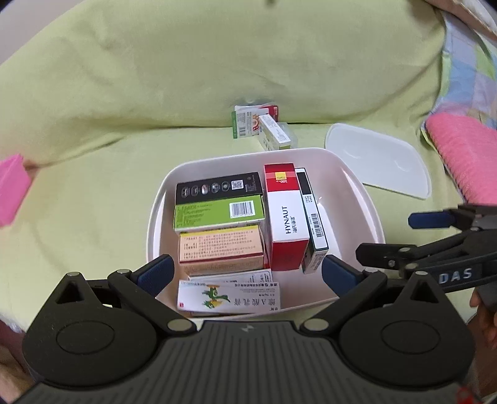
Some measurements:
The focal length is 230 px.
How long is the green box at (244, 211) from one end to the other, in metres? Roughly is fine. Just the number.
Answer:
0.12
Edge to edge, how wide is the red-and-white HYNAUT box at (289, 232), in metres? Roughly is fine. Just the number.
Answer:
0.05
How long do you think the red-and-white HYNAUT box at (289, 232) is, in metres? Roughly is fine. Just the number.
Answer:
0.16
